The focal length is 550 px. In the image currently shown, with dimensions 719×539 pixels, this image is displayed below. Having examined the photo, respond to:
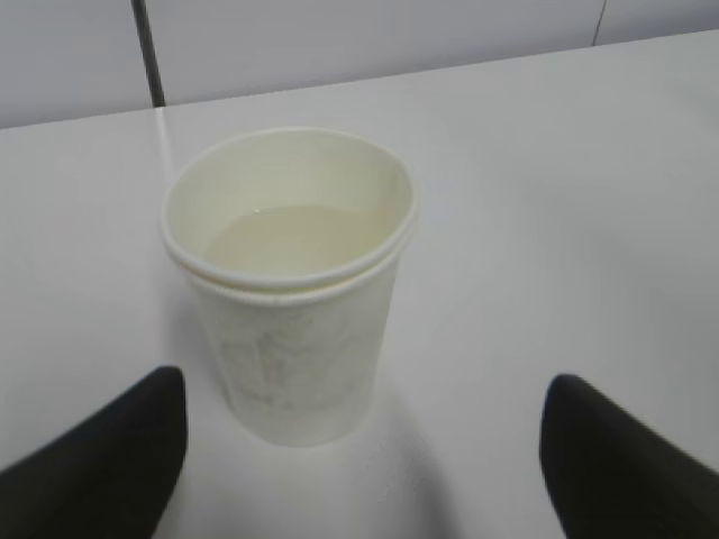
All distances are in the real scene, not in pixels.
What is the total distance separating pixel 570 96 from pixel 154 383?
38.0cm

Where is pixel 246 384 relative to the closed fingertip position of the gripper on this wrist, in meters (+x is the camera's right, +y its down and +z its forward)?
(-0.033, 0.005, 0.033)

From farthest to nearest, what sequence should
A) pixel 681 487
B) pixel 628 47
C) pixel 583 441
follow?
pixel 628 47, pixel 583 441, pixel 681 487

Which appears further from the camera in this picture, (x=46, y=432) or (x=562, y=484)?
(x=46, y=432)

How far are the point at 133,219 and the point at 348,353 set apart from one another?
16.6 cm

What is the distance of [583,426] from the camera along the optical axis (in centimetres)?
10.1

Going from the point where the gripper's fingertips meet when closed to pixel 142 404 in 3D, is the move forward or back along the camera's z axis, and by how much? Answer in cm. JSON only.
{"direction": "back", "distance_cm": 2.2}

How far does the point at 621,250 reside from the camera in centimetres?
26.1

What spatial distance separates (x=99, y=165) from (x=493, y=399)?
0.790 feet

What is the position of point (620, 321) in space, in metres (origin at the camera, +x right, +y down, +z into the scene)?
(0.105, 0.028, 0.224)

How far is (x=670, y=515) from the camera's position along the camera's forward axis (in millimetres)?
76

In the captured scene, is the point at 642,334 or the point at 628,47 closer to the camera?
the point at 642,334

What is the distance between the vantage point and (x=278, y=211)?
7.31 inches

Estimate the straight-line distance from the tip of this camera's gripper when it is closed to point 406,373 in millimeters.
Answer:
81

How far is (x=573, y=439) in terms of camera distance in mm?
105

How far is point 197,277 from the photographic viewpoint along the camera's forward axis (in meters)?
0.12

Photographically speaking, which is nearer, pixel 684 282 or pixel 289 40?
pixel 684 282

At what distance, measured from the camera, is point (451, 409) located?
0.617 ft

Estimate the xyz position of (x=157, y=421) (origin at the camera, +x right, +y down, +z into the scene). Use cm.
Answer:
(-3.7, 3.2, 10.3)

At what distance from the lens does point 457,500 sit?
164mm

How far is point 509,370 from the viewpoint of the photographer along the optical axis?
20.3 cm

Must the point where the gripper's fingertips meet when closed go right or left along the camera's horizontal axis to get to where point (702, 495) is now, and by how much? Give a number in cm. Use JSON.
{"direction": "right", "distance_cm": 4.5}

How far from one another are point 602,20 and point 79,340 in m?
0.50

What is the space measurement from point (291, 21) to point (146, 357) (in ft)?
0.85

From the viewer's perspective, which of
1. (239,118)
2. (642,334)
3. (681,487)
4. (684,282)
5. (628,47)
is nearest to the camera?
(681,487)

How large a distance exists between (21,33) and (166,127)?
0.293 feet

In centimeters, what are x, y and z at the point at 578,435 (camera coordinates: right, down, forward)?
(4.0, 3.4, 10.3)
